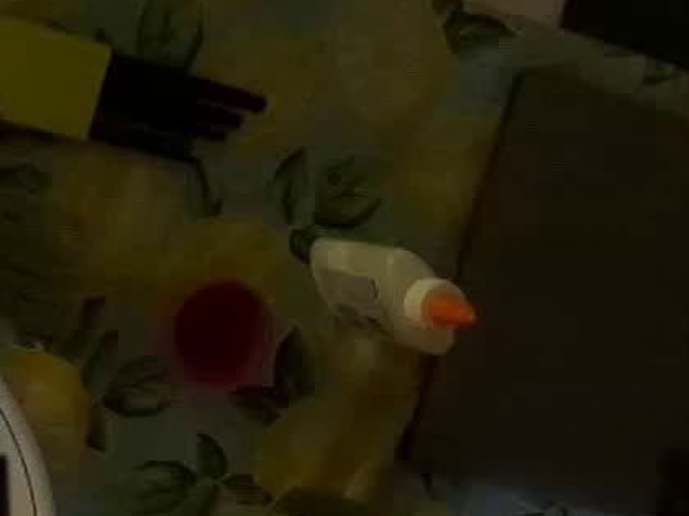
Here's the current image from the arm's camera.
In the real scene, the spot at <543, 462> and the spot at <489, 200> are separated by 6.8 inches, point to point.
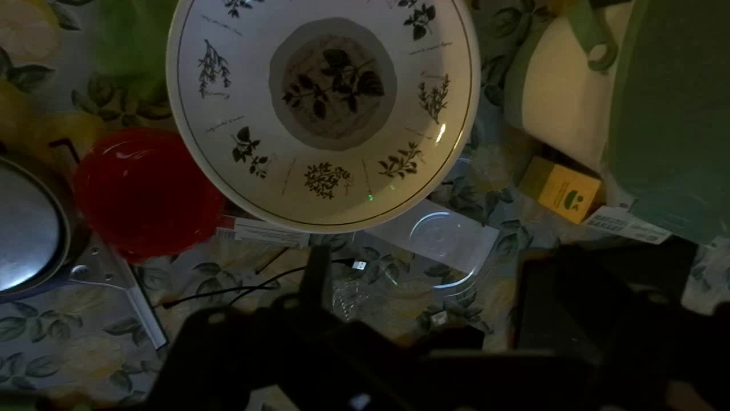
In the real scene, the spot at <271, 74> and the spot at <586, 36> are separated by 12.7 inches, point to point.
